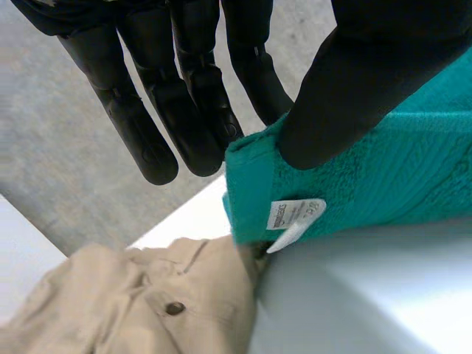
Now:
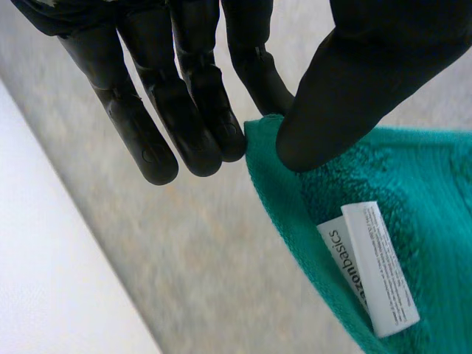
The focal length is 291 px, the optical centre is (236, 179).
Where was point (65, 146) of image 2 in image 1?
out of view
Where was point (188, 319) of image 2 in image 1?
[14, 133]
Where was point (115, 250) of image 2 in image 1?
out of view
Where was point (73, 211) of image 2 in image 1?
out of view
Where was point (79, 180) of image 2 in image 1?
out of view
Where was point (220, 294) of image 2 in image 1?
[56, 101]
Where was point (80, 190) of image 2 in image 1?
out of view
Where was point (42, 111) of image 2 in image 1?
out of view
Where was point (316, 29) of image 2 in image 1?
out of view
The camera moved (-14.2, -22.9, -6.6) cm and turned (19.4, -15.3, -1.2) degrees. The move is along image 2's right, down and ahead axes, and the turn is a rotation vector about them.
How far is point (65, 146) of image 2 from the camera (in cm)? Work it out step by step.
Match in image 1: out of view, so can't triangulate
Estimated depth ≈ 73.7 cm
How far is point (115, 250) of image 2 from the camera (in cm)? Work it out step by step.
Match in image 1: out of view, so can't triangulate
Estimated depth ≈ 71.1 cm
